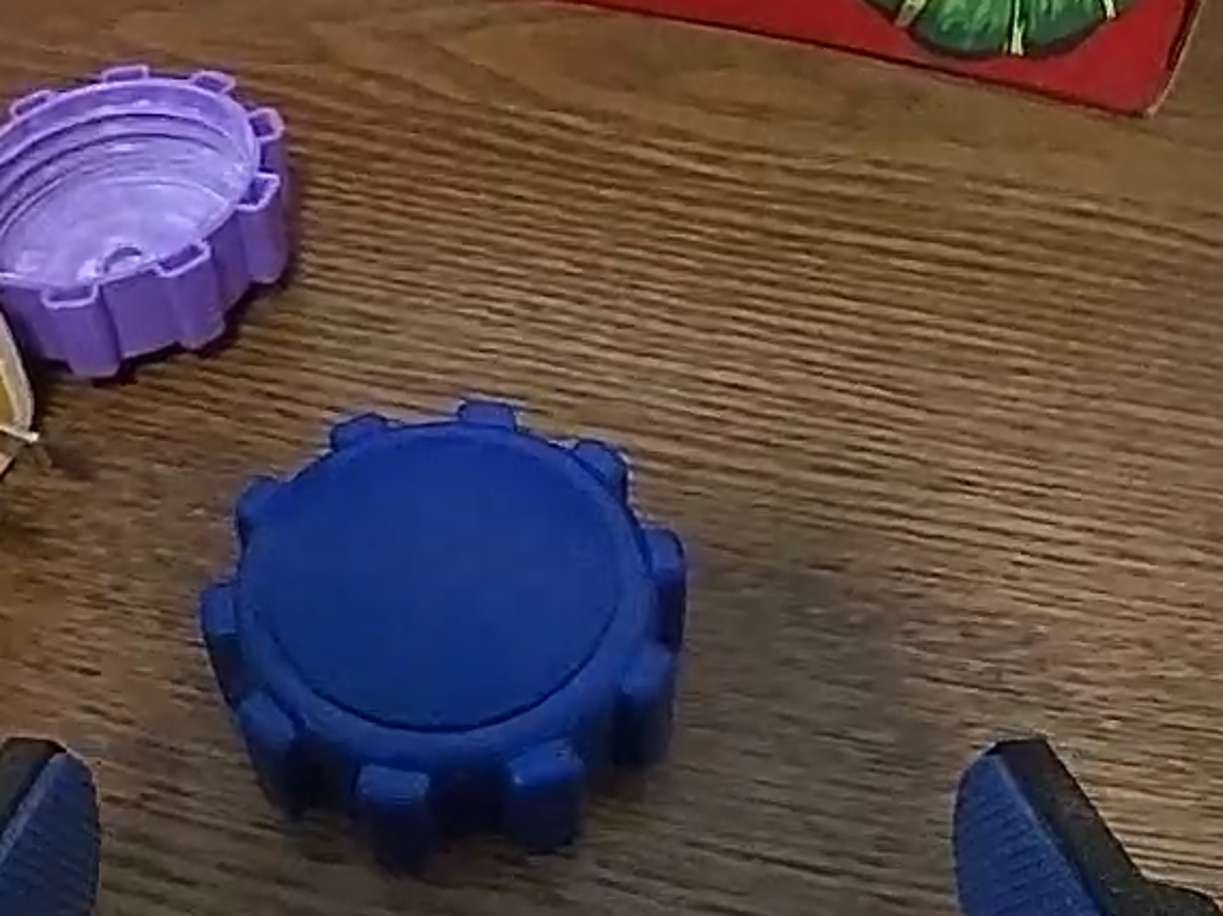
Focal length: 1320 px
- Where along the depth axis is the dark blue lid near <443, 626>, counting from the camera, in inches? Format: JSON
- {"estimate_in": 5.3}
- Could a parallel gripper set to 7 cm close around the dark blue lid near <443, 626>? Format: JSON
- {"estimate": true}
